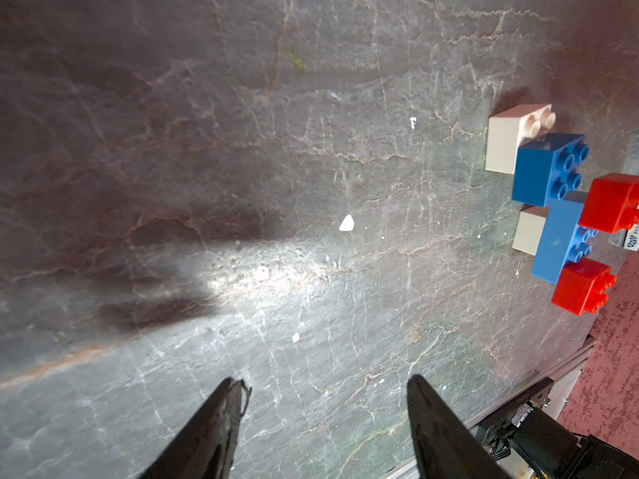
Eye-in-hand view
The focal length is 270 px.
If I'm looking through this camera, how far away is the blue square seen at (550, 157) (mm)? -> Somewhere near 148 mm.
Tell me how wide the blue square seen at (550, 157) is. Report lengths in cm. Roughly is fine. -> It's about 4 cm across.
